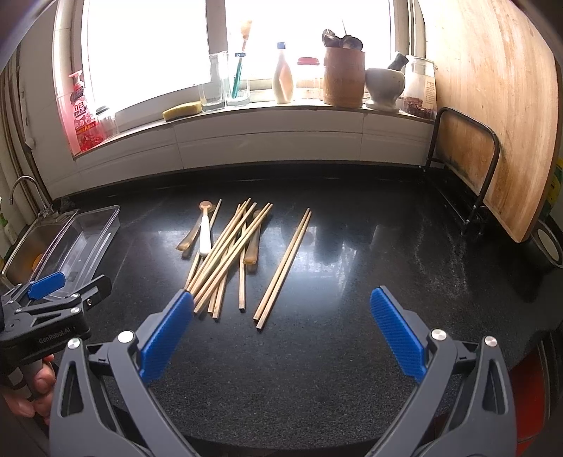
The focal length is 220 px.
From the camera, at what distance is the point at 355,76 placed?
355mm

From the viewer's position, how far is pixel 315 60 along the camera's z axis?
0.369 metres

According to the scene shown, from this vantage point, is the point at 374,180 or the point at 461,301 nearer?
the point at 461,301

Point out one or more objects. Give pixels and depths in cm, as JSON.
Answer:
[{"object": "chopsticks", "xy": [233, 252], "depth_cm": 32.8}]

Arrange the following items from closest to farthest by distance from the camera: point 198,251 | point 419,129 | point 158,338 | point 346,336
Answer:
point 158,338 < point 346,336 < point 198,251 < point 419,129

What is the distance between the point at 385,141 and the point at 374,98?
111mm

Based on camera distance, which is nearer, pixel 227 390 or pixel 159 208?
pixel 227 390

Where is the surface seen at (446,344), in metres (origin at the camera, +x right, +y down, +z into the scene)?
(0.062, 0.043, 0.056)

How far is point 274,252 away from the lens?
0.338 m

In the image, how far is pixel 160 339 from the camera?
0.071 meters

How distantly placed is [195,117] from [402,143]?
0.505 metres

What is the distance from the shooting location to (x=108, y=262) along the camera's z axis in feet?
1.072

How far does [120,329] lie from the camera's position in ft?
0.749

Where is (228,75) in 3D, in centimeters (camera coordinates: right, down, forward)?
(-12.8, -36.9, 40.2)

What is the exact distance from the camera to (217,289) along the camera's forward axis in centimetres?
28.4

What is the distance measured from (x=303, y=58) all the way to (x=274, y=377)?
1.882ft

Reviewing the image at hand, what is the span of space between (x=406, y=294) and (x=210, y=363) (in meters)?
0.277

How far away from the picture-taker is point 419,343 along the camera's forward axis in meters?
0.062
